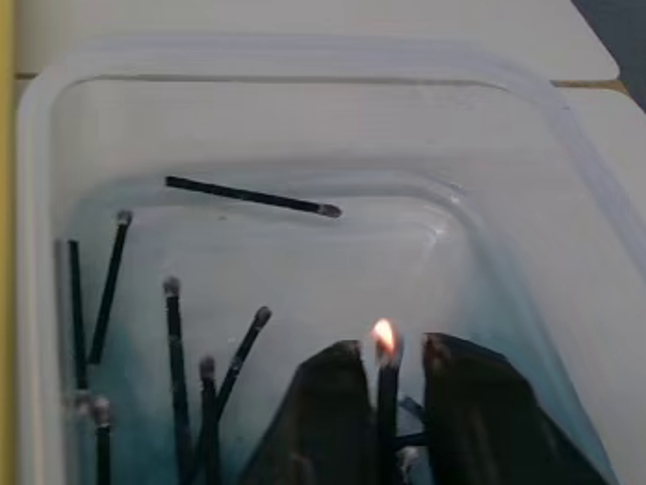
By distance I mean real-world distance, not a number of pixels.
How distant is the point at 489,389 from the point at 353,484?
2.0cm

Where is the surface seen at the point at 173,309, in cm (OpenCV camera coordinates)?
(-3.8, 1.7, 18.3)

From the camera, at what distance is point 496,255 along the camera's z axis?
0.220m

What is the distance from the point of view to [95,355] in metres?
0.171

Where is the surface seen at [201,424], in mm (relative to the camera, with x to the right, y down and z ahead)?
(-28, 43, 168)

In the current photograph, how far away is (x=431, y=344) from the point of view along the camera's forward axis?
0.303ft

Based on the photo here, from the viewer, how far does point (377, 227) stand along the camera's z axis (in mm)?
227

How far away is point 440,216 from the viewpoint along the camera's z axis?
0.234 meters

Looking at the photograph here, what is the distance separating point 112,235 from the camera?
0.628ft

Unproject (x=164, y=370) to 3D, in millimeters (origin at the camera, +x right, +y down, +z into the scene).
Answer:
(-38, 31, 175)

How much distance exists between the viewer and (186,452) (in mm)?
163

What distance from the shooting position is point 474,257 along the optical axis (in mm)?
226

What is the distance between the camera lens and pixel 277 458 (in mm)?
69
